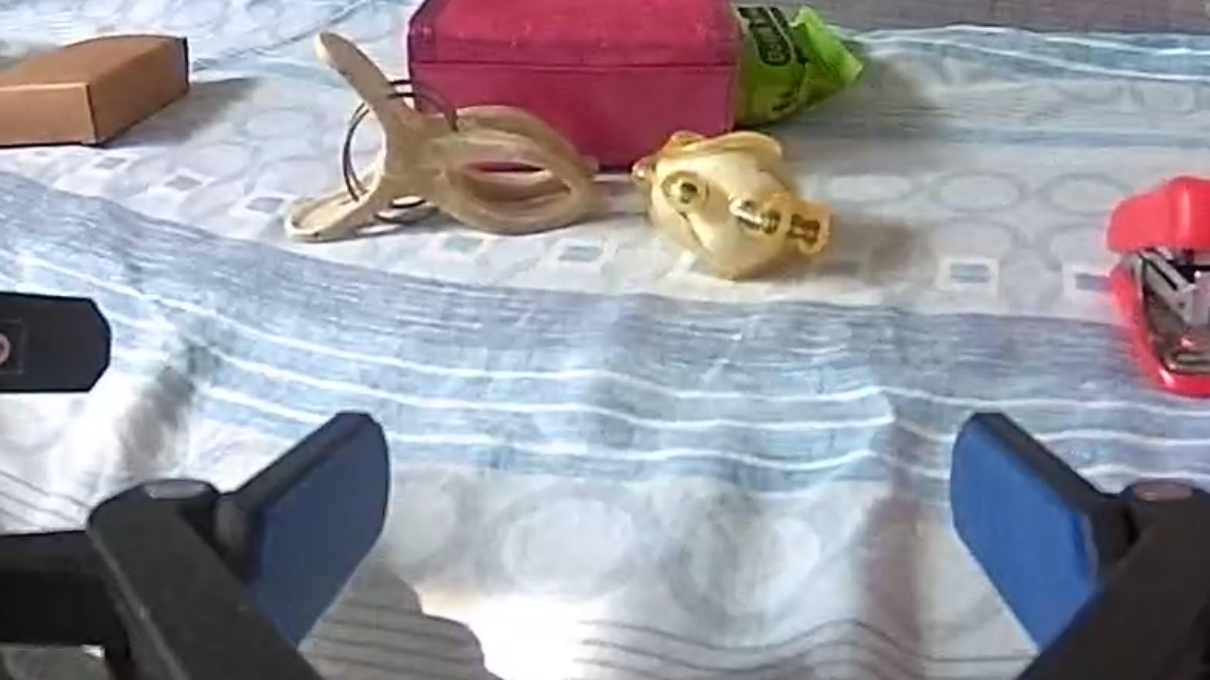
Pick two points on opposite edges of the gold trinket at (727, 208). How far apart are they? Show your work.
Actual span ≈ 3.7 cm
Edge pixels: (674, 248), (787, 166)
Span in the image = √((787 - 674)² + (248 - 166)²) = 140 px
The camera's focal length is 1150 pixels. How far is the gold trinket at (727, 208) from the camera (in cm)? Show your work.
Distance from the camera = focal length · actual span / span in the image = 1150 · 3.7 / 140 = 30.4 cm
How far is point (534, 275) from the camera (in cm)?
29.1
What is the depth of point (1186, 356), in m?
0.243
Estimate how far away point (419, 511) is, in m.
0.208
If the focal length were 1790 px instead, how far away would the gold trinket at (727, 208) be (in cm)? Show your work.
Distance from the camera = focal length · actual span / span in the image = 1790 · 3.7 / 140 = 47.3 cm
